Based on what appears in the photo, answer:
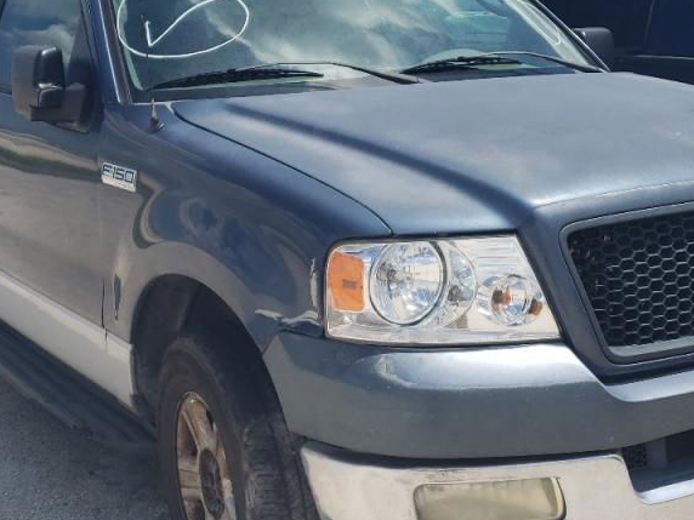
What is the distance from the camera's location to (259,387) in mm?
3189

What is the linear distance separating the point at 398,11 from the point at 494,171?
1.43 meters

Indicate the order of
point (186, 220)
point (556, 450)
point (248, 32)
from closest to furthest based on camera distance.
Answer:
point (556, 450)
point (186, 220)
point (248, 32)

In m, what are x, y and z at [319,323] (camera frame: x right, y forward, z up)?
(-0.06, 2.90, -0.14)

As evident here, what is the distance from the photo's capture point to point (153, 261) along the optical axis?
3532 millimetres

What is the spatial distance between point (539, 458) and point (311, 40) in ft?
5.76

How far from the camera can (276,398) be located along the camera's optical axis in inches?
124

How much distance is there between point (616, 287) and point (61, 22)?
7.68 ft

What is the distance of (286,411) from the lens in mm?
2989

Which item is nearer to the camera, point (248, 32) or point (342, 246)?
point (342, 246)

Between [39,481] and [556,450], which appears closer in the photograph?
[556,450]

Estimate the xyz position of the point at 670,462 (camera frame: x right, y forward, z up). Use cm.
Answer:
(75, 299, -47)

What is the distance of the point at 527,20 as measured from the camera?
4.69 m

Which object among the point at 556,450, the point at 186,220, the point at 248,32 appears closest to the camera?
the point at 556,450

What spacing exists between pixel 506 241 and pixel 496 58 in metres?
1.52

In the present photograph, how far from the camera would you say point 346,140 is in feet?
10.8

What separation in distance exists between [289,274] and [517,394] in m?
0.59

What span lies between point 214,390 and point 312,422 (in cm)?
40

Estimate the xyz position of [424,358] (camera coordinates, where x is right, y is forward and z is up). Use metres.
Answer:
(0.17, 2.81, -0.21)

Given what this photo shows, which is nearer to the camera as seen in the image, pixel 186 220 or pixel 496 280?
pixel 496 280

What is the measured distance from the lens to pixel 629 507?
9.39 ft

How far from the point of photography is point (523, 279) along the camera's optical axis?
2.87m

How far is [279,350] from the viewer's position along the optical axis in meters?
2.98
